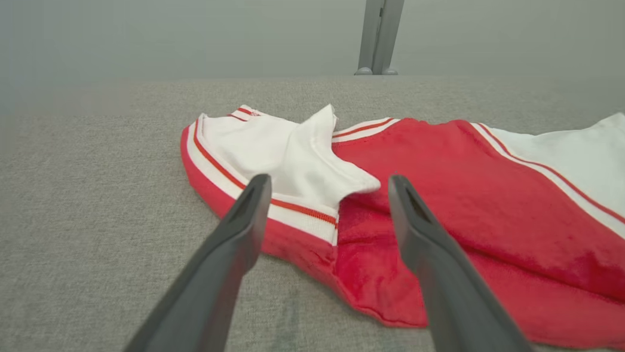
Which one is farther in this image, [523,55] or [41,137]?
[523,55]

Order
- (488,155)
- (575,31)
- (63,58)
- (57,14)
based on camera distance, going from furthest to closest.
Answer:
(575,31) > (63,58) > (57,14) > (488,155)

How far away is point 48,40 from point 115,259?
61.4cm

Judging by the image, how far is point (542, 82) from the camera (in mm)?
356

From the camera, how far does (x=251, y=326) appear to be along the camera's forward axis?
14.9cm

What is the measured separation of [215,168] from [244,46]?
476 mm

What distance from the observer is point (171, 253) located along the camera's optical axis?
17.6 cm

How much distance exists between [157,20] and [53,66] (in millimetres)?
245

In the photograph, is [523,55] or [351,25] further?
[523,55]

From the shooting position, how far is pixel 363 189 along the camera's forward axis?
6.25 inches

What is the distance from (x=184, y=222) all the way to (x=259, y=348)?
91mm

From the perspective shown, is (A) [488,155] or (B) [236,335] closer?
(B) [236,335]

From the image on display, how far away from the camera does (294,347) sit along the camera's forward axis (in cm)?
14.4

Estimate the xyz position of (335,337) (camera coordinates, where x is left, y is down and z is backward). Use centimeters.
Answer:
(-1.2, 8.1, -14.6)

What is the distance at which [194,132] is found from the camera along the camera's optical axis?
215 mm

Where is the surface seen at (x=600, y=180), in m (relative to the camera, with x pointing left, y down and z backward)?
(-0.188, 0.003, -0.178)

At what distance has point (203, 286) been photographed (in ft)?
0.22

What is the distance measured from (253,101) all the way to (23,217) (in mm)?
199

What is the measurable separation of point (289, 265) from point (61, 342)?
120 millimetres

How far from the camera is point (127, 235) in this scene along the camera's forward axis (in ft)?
0.60

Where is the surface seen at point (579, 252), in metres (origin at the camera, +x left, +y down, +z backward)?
(-0.151, 0.043, -0.155)

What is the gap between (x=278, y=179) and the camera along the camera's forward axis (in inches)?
7.02

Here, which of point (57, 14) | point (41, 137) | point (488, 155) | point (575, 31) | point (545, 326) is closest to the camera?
point (545, 326)
